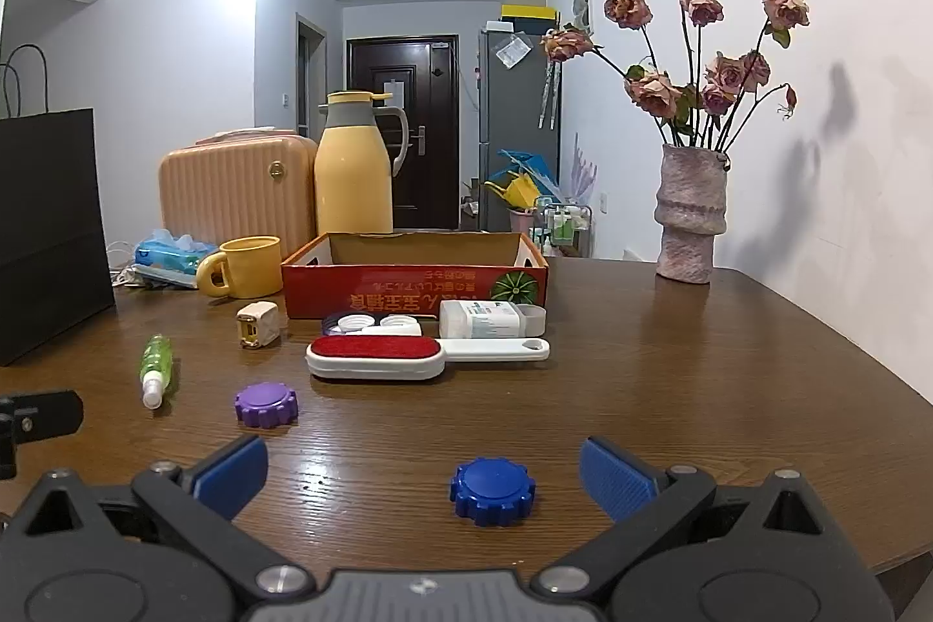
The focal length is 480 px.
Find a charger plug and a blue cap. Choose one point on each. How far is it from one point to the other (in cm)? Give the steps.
Charger plug: at (258, 326), depth ≈ 50.9 cm
Blue cap: at (492, 491), depth ≈ 28.0 cm
Gap across the image ≈ 24.7 cm
Depth gap = 50.9 − 28.0 = 22.9 cm
Straight-line distance = √(gap across the image² + depth gap²) = √(24.7² + 22.9²) = 33.7 cm
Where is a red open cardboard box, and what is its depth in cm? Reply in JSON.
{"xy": [415, 286], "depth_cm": 57.2}
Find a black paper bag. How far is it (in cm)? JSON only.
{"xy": [31, 240], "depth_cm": 48.8}
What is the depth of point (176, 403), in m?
0.402
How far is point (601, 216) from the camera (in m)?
2.090
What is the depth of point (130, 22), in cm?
249.9
